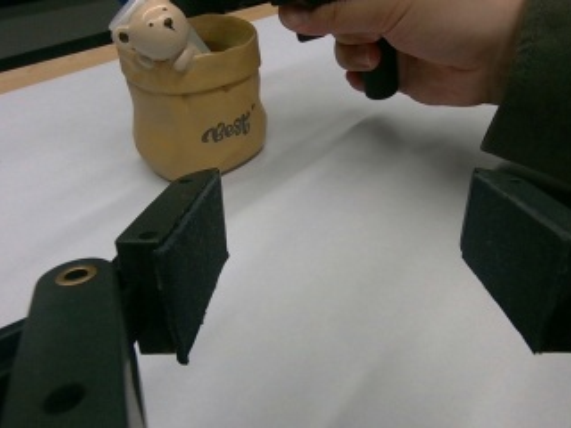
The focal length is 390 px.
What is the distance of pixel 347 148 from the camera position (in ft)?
0.908

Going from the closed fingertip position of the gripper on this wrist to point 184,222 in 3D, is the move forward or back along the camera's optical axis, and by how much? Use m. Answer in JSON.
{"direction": "back", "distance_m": 0.022}

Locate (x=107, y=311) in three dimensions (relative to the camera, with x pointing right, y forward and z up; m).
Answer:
(-0.029, 0.065, -0.016)

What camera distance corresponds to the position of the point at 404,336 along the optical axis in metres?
0.169

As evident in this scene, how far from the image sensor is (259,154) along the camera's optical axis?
0.274m

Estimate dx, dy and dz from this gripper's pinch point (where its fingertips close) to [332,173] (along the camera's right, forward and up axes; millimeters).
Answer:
(18, 149, 22)

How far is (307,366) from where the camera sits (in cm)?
16.2

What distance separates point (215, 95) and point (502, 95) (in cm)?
16.1

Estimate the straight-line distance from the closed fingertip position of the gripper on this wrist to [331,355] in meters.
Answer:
0.087

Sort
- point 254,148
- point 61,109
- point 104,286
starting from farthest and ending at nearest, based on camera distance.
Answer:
point 61,109
point 254,148
point 104,286

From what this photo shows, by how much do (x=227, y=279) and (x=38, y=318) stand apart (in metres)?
0.134

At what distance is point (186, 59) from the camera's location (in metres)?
0.199

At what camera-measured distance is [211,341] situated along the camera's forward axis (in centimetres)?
17.2

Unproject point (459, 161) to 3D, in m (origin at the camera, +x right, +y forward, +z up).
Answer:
(0.122, 0.262, 0.037)

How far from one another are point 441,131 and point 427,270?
0.466 ft

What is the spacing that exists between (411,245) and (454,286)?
1.27 inches

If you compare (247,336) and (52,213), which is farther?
(52,213)

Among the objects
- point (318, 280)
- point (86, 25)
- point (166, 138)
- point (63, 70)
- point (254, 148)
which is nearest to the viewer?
point (318, 280)

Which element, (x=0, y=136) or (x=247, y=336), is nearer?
(x=247, y=336)

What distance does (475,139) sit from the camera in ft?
0.920

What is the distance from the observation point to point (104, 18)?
5.345 feet

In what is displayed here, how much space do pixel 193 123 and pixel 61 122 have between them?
151 millimetres

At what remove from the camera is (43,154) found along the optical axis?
28.1cm

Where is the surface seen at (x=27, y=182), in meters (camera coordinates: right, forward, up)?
(-0.162, 0.258, 0.020)

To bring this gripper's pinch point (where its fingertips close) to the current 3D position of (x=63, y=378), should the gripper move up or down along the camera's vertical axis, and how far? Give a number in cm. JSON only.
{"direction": "down", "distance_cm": 2.6}

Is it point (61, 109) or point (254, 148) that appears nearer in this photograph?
point (254, 148)

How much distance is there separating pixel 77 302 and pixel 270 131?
24.2 centimetres
